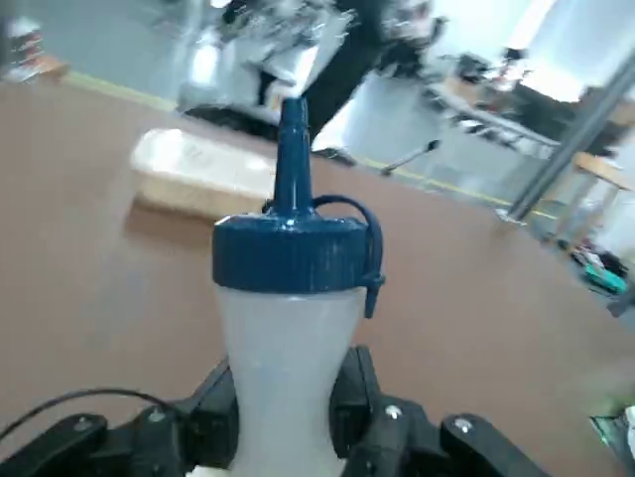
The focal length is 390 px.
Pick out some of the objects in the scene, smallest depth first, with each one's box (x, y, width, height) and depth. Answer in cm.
metal pole: [507, 49, 128, 173]; 85.0 cm
wooden stool: [547, 153, 87, 101]; 244.5 cm

